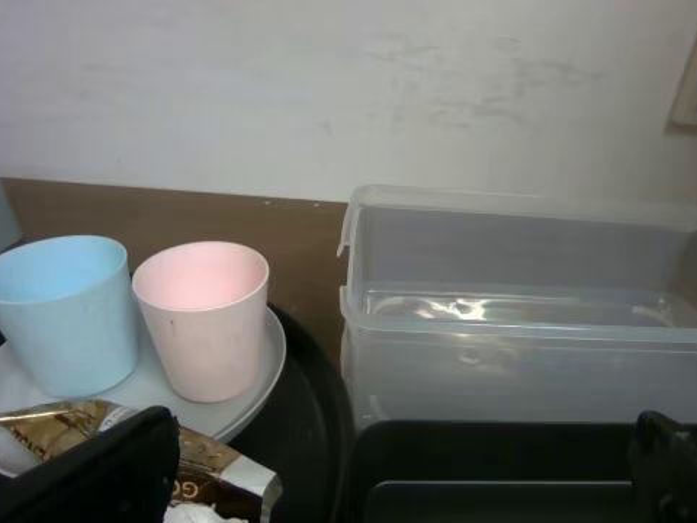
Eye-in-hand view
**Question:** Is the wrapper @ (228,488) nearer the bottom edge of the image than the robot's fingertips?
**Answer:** Yes.

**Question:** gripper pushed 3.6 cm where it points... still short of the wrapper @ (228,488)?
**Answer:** Yes.

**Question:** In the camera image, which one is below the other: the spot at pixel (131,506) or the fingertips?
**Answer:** The spot at pixel (131,506) appears below the fingertips in the camera image.

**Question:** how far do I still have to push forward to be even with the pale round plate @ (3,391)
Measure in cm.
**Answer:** About 15.2 cm along the axis.

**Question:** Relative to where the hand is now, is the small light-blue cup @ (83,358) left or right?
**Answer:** For the small light-blue cup @ (83,358), it's left.

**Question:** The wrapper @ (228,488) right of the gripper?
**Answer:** No.

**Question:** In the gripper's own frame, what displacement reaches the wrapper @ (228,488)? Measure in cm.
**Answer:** The TCP reaches the wrapper @ (228,488) after a tool-frame translation of 7.6 cm to the left, 10.6 cm down and 7.3 cm forward.

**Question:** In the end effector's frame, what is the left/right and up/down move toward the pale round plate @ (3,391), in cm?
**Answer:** The gripper should go 24.3 cm to the left and 11.9 cm down.

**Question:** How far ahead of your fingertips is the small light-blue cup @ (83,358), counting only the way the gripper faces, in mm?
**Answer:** 154 mm or so.

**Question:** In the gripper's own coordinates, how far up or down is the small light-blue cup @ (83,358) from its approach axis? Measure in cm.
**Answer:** The gripper should go 9.6 cm down.

